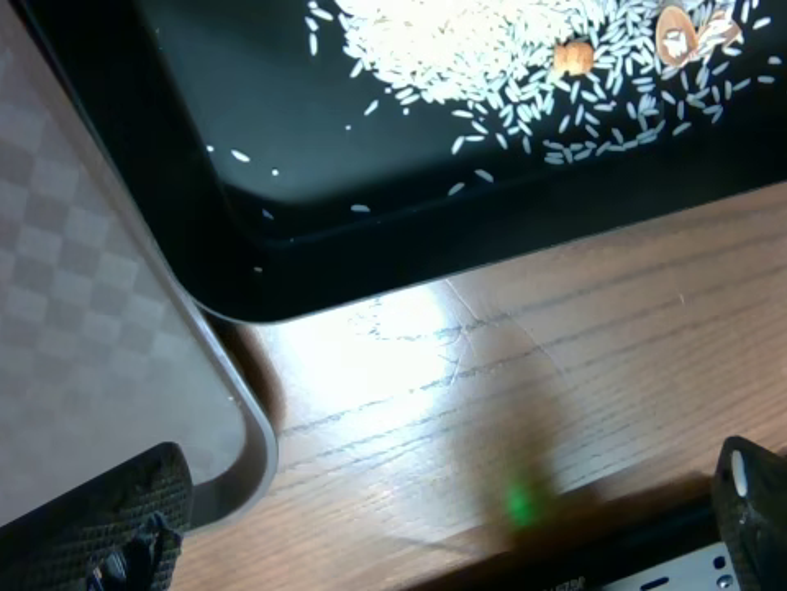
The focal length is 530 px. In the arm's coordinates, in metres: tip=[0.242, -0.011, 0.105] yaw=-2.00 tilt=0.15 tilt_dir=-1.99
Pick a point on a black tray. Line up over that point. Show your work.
Black tray: at (248, 196)
Going straight down, the gripper lands at: (397, 256)
Error right in the image ≈ -0.051 m
Error up in the image ≈ 0.025 m
Image right, in the arm's axes = (cos(yaw), sin(yaw)) = (cos(-2.00), sin(-2.00)) = (-0.416, -0.909)
Image up, in the arm's axes = (-sin(yaw), cos(yaw)) = (0.909, -0.416)
Move = error right × image right + error up × image up = -0.051 × (-0.416, -0.909) + 0.025 × (0.909, -0.416) = (0.044, 0.036) m
New position = tip + move = (0.242, -0.011) + (0.044, 0.036) = (0.286, 0.025) m
Distance to move = √(0.044² + 0.036²) = 0.057 m
Lined up to begin with (within 0.02 m)? 0.057 ≥ 0.02, so no
